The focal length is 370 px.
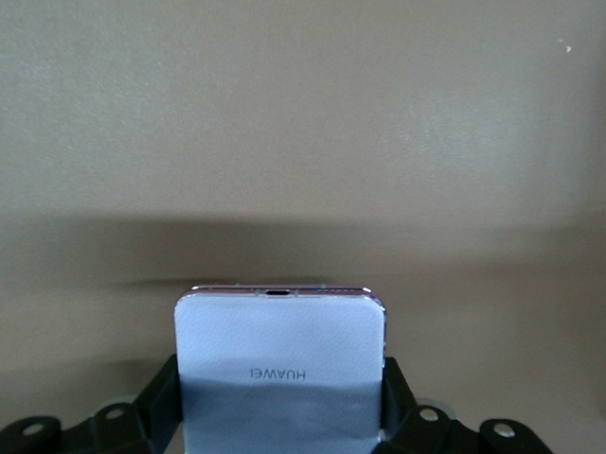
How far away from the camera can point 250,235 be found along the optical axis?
16.5 centimetres

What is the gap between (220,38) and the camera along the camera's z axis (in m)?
0.15

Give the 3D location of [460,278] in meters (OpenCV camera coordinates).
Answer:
(0.090, 0.028, 0.212)

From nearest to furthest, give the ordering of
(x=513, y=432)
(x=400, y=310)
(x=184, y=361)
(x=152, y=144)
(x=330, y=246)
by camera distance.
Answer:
(x=513, y=432)
(x=184, y=361)
(x=152, y=144)
(x=330, y=246)
(x=400, y=310)

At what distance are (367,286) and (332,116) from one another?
0.283 ft

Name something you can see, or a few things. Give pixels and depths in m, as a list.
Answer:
- pale lavender-white phone (281, 340): 0.127 m

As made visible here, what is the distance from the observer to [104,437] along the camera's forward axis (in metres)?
0.10

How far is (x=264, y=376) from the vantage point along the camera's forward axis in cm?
12.9

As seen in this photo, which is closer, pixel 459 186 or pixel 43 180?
pixel 43 180

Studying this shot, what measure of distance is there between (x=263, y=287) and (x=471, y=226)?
0.445 feet

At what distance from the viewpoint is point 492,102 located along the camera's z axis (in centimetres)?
20.2

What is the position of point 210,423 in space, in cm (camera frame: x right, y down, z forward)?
(-3.4, 6.9, 13.2)

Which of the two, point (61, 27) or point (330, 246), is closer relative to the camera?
point (61, 27)

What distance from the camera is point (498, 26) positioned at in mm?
196

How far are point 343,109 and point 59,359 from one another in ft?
0.53

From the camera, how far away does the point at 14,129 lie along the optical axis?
132 millimetres

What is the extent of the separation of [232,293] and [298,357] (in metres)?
0.03

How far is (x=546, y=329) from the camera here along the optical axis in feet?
0.80
